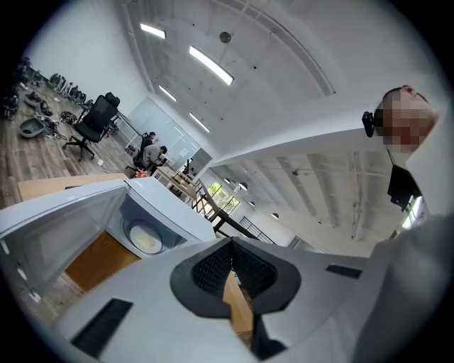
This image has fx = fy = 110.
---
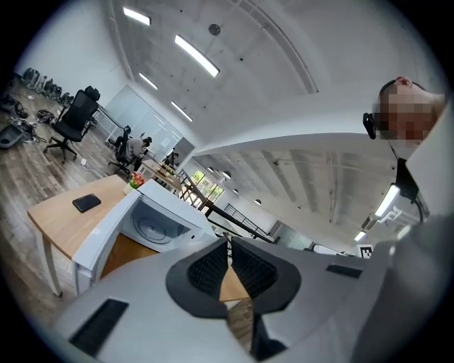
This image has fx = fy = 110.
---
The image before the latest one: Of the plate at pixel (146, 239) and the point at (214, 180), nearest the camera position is the plate at pixel (146, 239).
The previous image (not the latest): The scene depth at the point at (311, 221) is 17 feet.
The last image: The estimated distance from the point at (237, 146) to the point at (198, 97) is 11 feet.
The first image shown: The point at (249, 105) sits 9 feet from the camera.
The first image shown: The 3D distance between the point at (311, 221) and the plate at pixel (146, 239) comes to 24 feet.
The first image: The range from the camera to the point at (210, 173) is 22 feet.
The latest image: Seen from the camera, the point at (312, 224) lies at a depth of 17 feet.
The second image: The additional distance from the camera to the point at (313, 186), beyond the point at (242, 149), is 5 feet.
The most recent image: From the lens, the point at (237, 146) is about 7 feet away.
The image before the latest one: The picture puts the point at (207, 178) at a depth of 22 feet.
